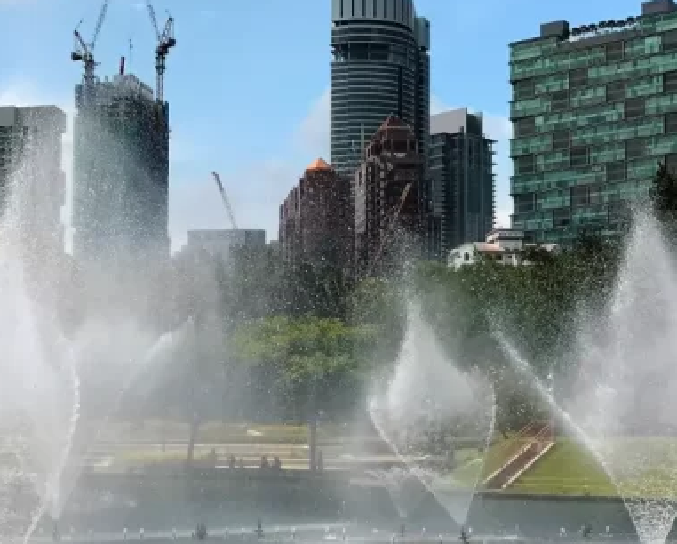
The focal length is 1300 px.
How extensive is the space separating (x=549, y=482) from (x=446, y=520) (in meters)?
12.1

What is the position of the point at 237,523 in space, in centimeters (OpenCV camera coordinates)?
(-482, 1196, 6145)

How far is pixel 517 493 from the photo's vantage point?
70613 mm

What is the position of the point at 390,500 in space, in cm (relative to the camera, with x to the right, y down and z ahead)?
(287, 1285, 7327)

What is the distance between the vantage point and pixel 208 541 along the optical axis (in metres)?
54.1

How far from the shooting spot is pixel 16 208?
167 feet

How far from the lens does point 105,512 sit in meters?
65.0

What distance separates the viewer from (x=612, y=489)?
71531 mm

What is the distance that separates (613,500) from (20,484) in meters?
31.7

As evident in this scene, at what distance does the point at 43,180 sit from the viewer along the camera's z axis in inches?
2782

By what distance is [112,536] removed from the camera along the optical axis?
181 feet

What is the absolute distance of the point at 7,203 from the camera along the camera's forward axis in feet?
167

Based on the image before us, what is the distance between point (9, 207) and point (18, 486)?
23.8 metres

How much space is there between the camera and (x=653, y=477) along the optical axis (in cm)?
7538

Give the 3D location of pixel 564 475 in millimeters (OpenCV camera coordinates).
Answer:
(12925, 11720, 75667)
